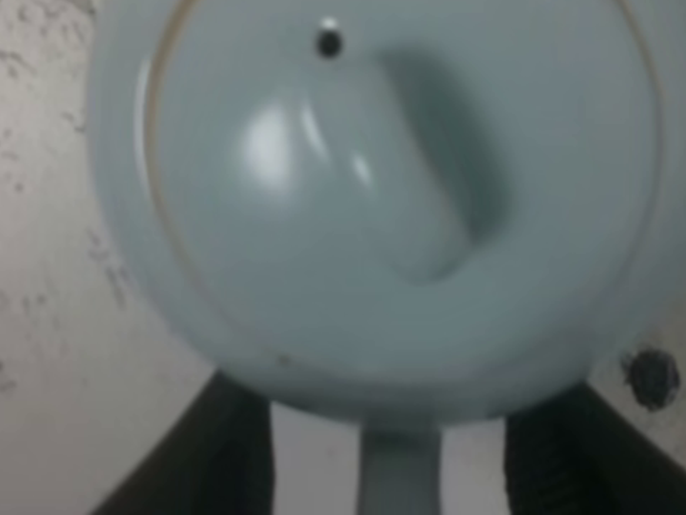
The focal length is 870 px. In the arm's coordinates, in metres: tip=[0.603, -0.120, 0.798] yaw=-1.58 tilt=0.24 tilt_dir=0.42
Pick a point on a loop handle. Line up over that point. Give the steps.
Loop handle: pixel (401, 480)
Where the gripper would land: (368, 391)
Gap right in the image ≈ 0.005 m
Gap up in the image ≈ -0.003 m
Image right, in the arm's axes = (cos(yaw), sin(yaw)) = (cos(-1.58), sin(-1.58)) = (-0.009, -1.000)
Image up, in the arm's axes = (-sin(yaw), cos(yaw)) = (1.000, -0.009)
Move = gap right · image right + gap up · image up = 0.005 · (-0.009, -1.000) + (-0.003) · (1.000, -0.009) = (-0.003, -0.005) m
New position = tip + move = (0.603, -0.120) + (-0.003, -0.005) = (0.600, -0.125) m
Length of the move = √((-0.003)² + (-0.005)²) = 0.006 m
Already lined up (within 0.02 m)? 0.006 < 0.02, so yes
